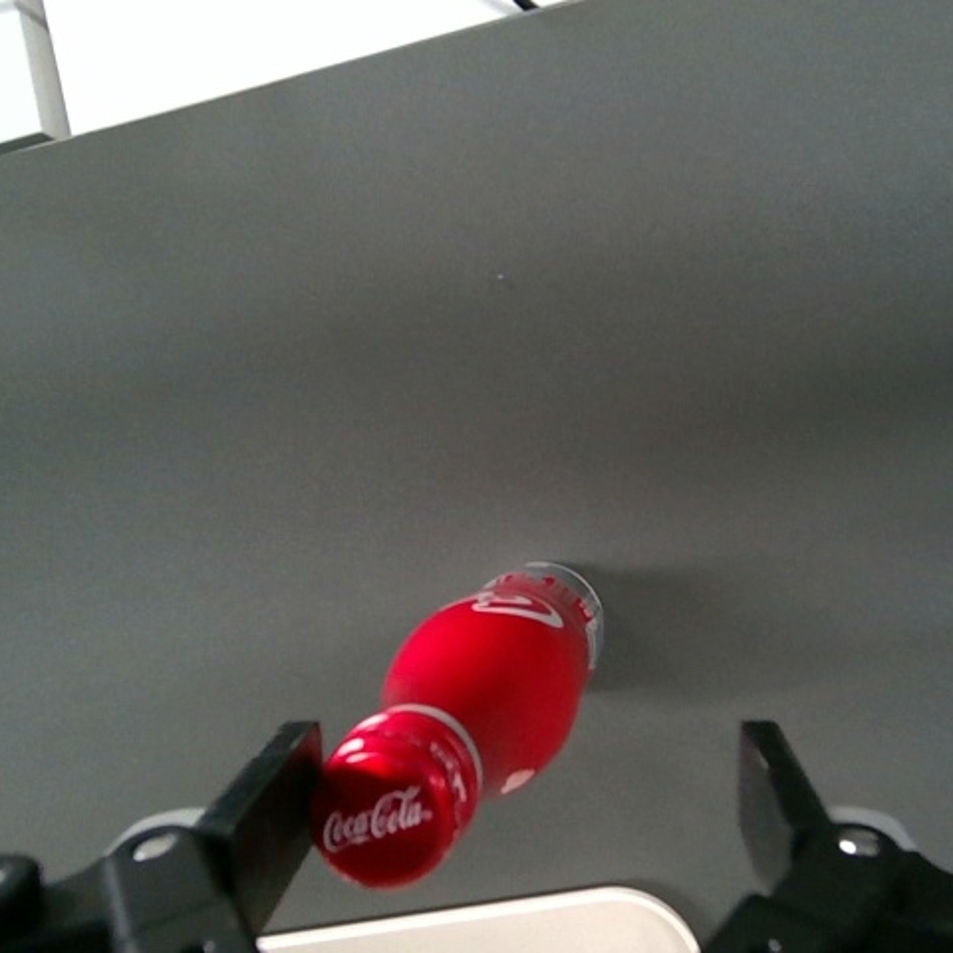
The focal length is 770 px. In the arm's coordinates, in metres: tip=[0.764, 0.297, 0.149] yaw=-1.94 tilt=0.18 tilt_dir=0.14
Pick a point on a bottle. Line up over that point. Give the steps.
Bottle: at (463, 731)
Spot straight below the gripper: (535, 715)
Error right in the image ≈ -0.010 m
Error up in the image ≈ 0.004 m
Image right, in the arm's axes = (cos(yaw), sin(yaw)) = (cos(-1.94), sin(-1.94)) = (-0.361, -0.933)
Image up, in the arm's axes = (-sin(yaw), cos(yaw)) = (0.933, -0.361)
Move = error right × image right + error up × image up = -0.010 × (-0.361, -0.933) + 0.004 × (0.933, -0.361) = (0.007, 0.008) m
Target = tip + move = (0.764, 0.297) + (0.007, 0.008) = (0.771, 0.305) m
Length of the move = √(0.007² + 0.008²) = 0.011 m
Lined up before moving (within 0.02 m)? 0.011 < 0.02, so yes
